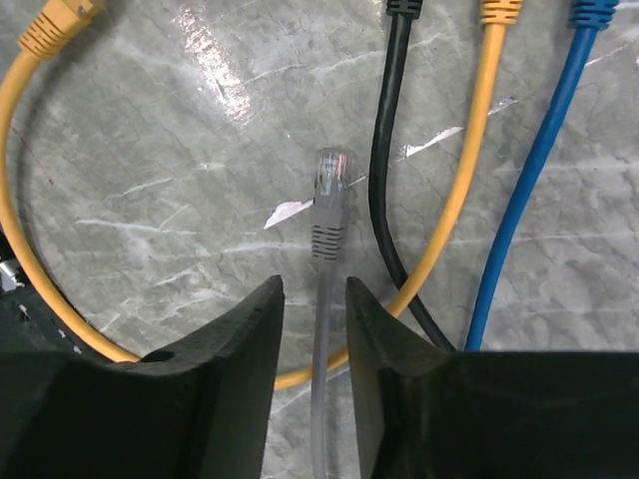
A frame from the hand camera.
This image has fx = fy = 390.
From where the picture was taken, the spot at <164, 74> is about 14.7 centimeters away.
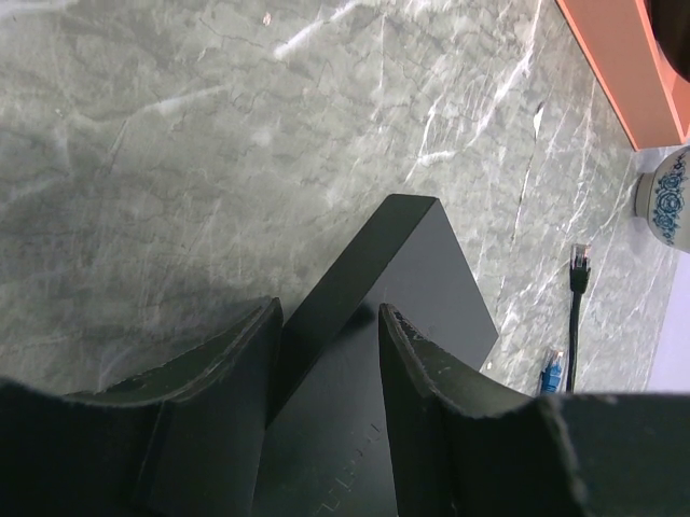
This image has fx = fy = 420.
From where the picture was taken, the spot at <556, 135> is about 28.9 centimeters away.
